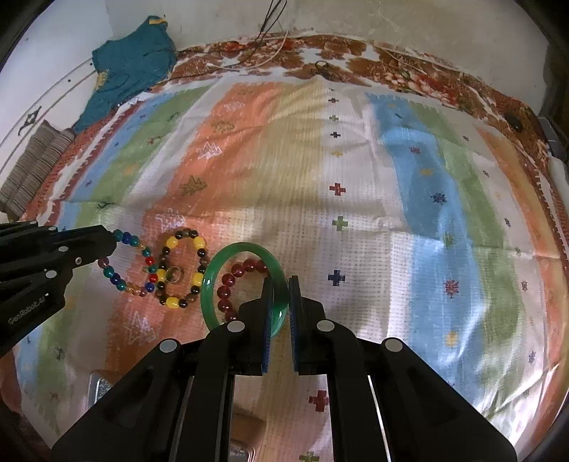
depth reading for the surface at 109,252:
119 mm
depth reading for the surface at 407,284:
189 mm
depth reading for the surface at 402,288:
187 mm
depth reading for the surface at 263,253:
138 mm
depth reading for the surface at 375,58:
483 mm
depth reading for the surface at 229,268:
214 mm
